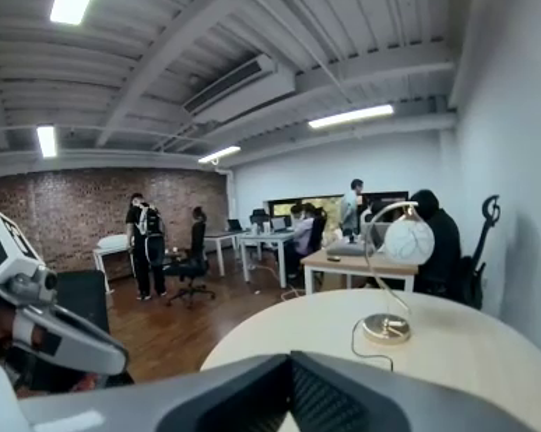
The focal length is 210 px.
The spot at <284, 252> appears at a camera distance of 2883 mm.
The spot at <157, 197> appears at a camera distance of 4631 mm.
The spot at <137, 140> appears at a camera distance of 3965 mm.
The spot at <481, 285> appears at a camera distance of 1022 mm.
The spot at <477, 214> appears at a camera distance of 1689 mm.
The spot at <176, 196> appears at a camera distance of 4986 mm.
